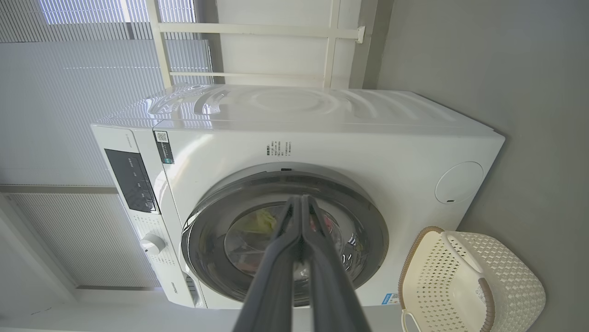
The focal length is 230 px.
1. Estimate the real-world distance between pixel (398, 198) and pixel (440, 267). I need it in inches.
10.1
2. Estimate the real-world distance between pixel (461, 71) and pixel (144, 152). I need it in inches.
28.9
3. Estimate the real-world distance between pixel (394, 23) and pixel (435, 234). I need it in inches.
32.4
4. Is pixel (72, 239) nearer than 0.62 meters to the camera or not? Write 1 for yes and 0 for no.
0
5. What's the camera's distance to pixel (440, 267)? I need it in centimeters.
56.3
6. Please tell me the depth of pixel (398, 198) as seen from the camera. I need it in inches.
18.9
